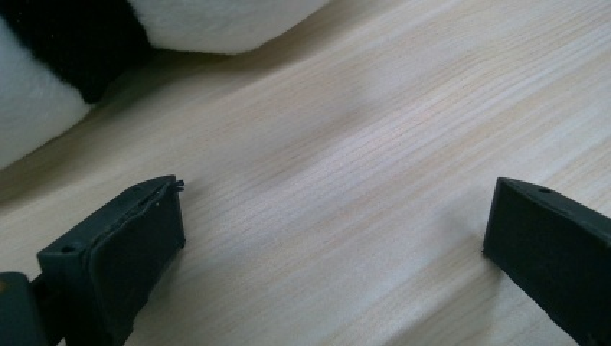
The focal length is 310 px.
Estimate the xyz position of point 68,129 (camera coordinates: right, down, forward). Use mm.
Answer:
(-89, -16, 117)

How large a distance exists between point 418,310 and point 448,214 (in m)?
0.03

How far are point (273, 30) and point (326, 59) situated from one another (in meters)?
0.03

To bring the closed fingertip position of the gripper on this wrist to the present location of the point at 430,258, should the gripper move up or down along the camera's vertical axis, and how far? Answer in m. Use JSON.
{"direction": "down", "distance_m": 0.021}

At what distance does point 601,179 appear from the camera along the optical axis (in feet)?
0.36

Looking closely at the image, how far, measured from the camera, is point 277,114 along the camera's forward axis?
0.396 feet

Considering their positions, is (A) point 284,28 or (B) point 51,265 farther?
(A) point 284,28

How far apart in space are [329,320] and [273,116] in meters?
0.07

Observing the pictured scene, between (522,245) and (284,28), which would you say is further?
(284,28)

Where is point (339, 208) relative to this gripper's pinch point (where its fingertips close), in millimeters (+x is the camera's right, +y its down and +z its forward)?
(1, 5, -7)

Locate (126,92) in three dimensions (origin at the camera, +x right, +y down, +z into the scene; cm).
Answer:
(-7.2, -3.2, 12.5)

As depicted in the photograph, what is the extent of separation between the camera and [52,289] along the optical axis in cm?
5.5

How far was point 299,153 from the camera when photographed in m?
0.11

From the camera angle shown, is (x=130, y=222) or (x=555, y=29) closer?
(x=130, y=222)

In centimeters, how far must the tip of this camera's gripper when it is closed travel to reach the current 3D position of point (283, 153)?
2.3

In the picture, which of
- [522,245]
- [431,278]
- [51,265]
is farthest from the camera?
[431,278]

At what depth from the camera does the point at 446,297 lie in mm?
95

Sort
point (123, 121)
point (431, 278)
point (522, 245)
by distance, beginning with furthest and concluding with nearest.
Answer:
1. point (123, 121)
2. point (431, 278)
3. point (522, 245)

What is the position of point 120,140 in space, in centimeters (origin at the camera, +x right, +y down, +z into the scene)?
(-6.8, -1.2, 11.5)

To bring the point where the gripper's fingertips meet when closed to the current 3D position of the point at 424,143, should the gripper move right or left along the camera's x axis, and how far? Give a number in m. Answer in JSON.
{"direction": "right", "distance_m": 0.034}

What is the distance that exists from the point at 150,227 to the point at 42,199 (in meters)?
0.06

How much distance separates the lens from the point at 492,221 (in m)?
0.08

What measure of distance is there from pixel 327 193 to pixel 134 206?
0.06 metres

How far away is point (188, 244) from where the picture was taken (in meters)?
0.10

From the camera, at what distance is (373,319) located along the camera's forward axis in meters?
0.09

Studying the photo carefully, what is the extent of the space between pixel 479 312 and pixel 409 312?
0.82 inches

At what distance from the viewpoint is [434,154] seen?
11.4cm
